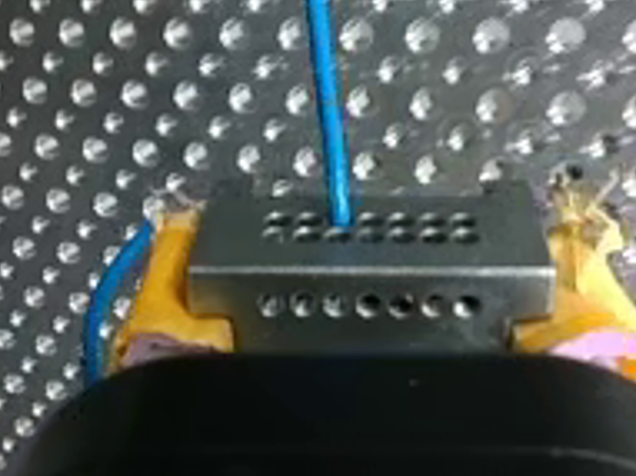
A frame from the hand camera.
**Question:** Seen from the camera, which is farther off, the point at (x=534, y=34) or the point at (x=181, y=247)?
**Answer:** Looks like the point at (x=534, y=34).

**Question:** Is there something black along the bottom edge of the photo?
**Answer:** Yes, a black object runs along the bottom edge.

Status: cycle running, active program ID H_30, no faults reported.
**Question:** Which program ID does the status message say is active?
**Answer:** The active program ID is H_30.

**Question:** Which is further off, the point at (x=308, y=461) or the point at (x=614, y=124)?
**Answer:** That's the point at (x=614, y=124).

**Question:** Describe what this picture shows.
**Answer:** A grey metal piece with rows of round holes sits between two yellow-orange parts, with a blue wire running to it, above a bumpy, shiny metallic surface.

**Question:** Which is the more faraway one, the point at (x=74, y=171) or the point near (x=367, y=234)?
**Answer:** It would be the point at (x=74, y=171).

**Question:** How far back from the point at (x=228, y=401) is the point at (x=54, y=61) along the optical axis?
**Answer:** I'd say 10.7 in.

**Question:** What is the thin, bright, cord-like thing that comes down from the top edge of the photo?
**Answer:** It looks like a blue wire or cable.

